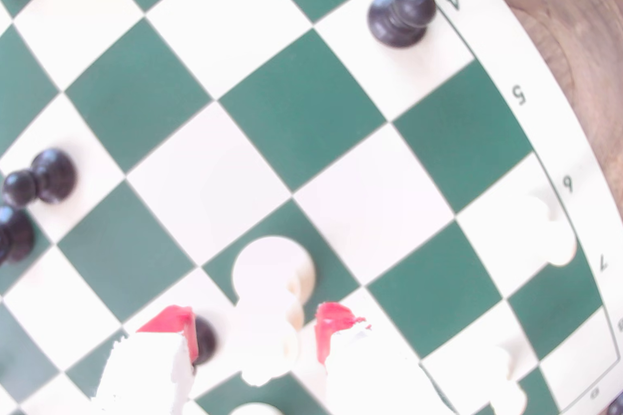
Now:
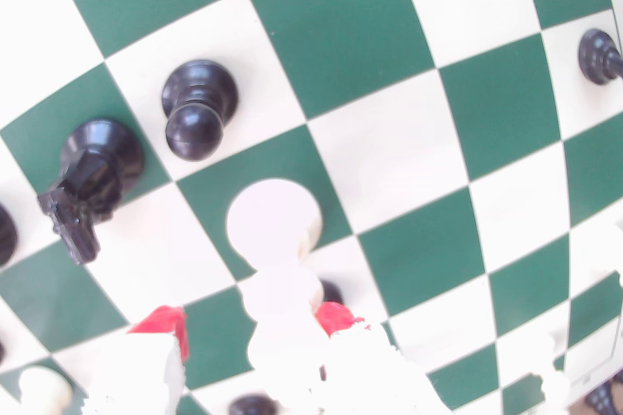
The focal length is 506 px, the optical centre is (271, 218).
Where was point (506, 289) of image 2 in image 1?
[402, 301]
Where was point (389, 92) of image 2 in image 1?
[184, 134]
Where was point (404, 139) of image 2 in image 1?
[212, 171]
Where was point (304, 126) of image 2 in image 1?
[129, 181]
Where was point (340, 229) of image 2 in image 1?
[188, 265]
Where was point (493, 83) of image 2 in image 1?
[281, 94]
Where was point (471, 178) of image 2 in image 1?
[296, 191]
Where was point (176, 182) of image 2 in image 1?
[58, 245]
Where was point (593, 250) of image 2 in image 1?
[510, 235]
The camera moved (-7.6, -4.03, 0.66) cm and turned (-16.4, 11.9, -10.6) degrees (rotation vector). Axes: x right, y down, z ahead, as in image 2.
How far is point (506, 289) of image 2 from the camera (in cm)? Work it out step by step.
Match in image 1: (402, 301)
Lens distortion: too large to triangulate
Estimated depth: about 16.0 cm
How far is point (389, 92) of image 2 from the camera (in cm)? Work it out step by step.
Match in image 1: (184, 134)
Lens distortion: too large to triangulate
Estimated depth: about 12.1 cm
